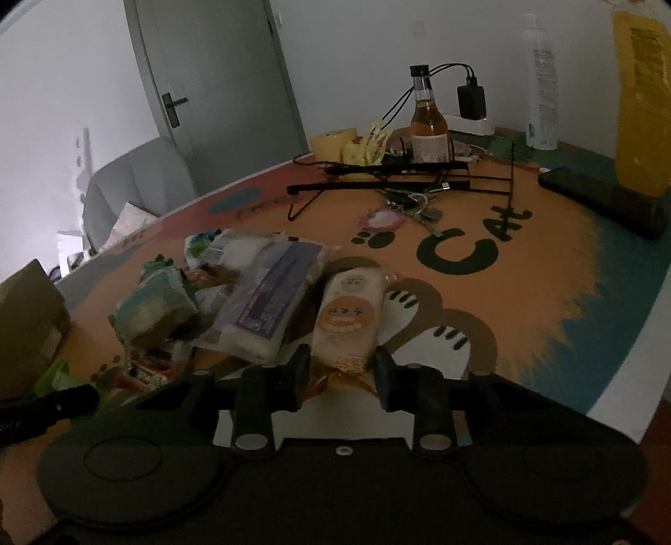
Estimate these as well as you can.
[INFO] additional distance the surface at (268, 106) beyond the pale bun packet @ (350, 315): 161 cm
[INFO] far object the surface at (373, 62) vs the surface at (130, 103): The surface at (130, 103)
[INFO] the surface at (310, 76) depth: 141 cm
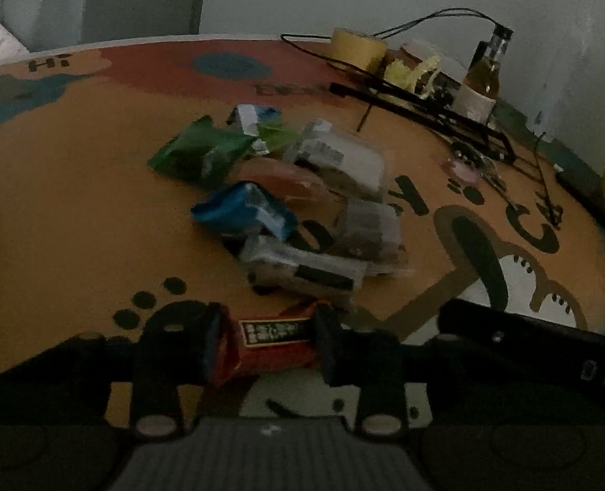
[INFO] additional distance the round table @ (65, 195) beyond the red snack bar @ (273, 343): 8 cm
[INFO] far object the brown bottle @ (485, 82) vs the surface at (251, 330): The brown bottle @ (485, 82)
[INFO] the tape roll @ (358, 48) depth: 46 cm
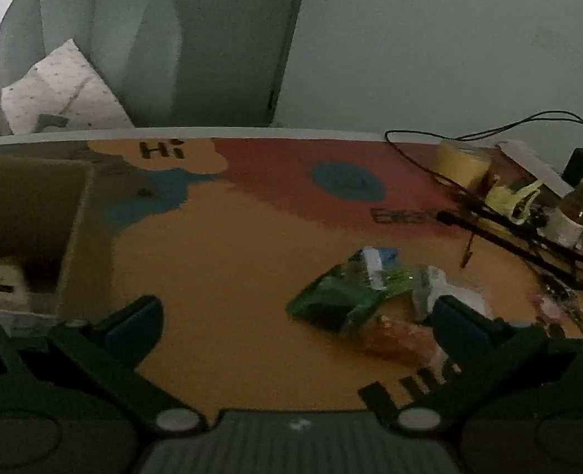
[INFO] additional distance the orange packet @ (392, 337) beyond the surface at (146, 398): 21 cm
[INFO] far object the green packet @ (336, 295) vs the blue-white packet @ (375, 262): The blue-white packet
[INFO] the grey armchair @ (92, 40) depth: 86 cm
